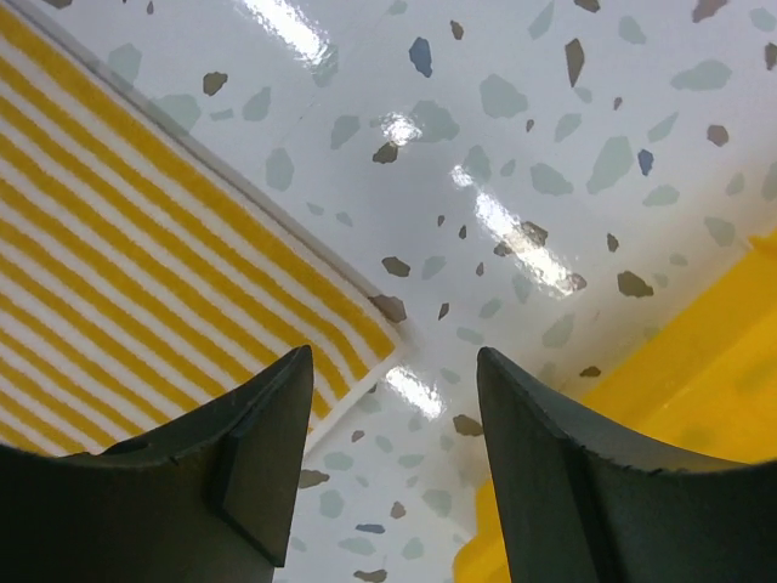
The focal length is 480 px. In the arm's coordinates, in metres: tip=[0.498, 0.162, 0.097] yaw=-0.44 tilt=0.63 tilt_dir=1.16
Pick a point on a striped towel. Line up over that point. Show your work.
Striped towel: pixel (152, 290)
Spot straight below the gripper: (399, 293)
Gap right in the image ≈ -0.122 m
Gap up in the image ≈ 0.001 m
Image right, in the arm's axes = (cos(yaw), sin(yaw)) = (cos(-0.44), sin(-0.44)) = (0.905, -0.426)
Image up, in the arm's axes = (-sin(yaw), cos(yaw)) = (0.426, 0.905)
Move = gap right × image right + gap up × image up = -0.122 × (0.905, -0.426) + 0.001 × (0.426, 0.905) = (-0.110, 0.053) m
Target = tip + move = (0.498, 0.162) + (-0.110, 0.053) = (0.388, 0.215) m
Distance to move = √((-0.110)² + 0.053²) = 0.122 m
Lined up already (within 0.02 m)? 0.122 ≥ 0.02, so no
